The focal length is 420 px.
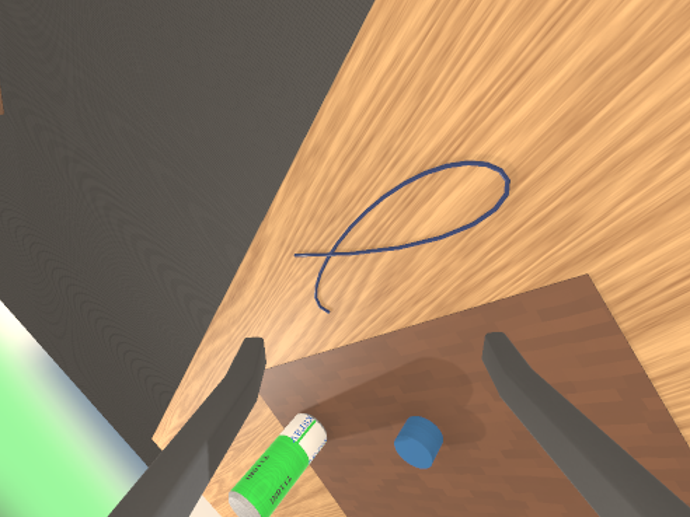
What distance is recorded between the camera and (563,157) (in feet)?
0.847

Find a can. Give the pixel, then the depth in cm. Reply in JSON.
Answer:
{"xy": [276, 470], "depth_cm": 49.1}

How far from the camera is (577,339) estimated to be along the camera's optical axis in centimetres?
30.5

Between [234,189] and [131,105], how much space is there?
56.9 cm

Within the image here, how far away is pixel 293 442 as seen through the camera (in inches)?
20.50

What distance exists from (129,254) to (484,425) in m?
2.249

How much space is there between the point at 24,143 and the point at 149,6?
1.515 meters

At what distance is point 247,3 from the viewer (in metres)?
1.154

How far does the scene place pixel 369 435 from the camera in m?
0.505

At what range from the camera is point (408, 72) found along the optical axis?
286 mm

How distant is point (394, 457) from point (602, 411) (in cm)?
25.4

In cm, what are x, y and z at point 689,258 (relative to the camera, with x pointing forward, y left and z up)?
(24.6, -20.1, 0.0)

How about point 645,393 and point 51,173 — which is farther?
point 51,173

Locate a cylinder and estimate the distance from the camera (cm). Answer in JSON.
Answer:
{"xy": [418, 442], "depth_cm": 41.2}

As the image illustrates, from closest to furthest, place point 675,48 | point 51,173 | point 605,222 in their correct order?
point 675,48, point 605,222, point 51,173

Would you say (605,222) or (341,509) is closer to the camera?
(605,222)

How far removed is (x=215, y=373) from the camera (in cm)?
66.5

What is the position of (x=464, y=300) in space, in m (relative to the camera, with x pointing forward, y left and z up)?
(0.344, -0.098, -0.035)

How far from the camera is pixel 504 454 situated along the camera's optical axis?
0.397 m
